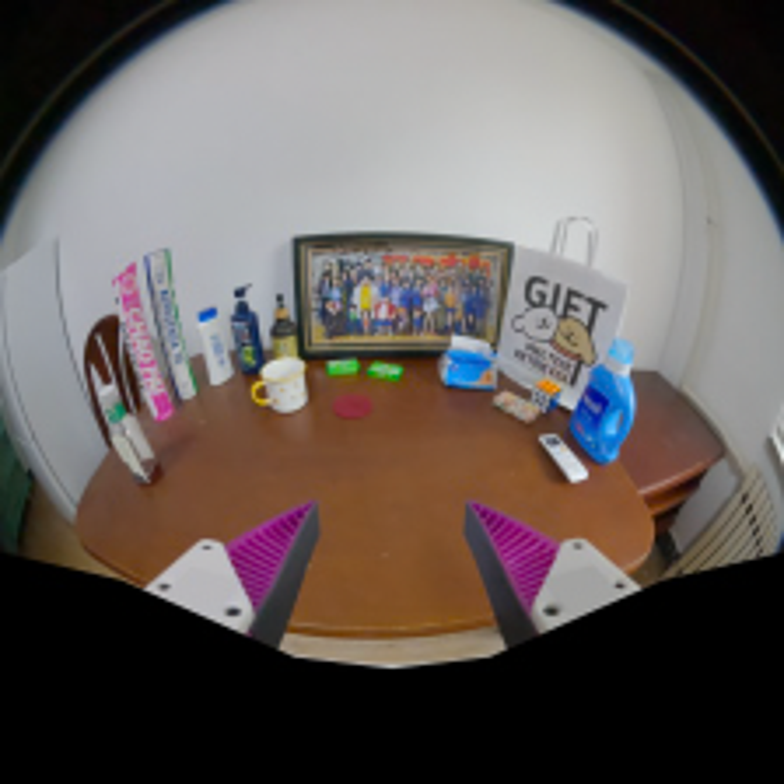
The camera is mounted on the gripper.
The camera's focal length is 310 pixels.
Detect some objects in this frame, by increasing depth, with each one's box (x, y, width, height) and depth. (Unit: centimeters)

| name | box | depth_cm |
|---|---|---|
| blue detergent bottle | [570, 340, 67, 126] | 49.3 |
| white remote control | [539, 434, 49, 49] | 53.8 |
| white gift bag | [497, 217, 129, 193] | 61.1 |
| red round coaster | [332, 396, 39, 24] | 65.4 |
| white mug | [252, 357, 56, 56] | 65.8 |
| dark blue pump bottle | [231, 284, 31, 90] | 67.9 |
| white blue bottle | [196, 308, 38, 77] | 69.4 |
| blue tissue pack | [438, 340, 59, 48] | 71.5 |
| glass bottle | [270, 294, 28, 63] | 72.2 |
| green small box | [368, 360, 34, 22] | 75.0 |
| green small box | [326, 357, 34, 17] | 77.0 |
| framed group photo | [294, 234, 220, 123] | 78.6 |

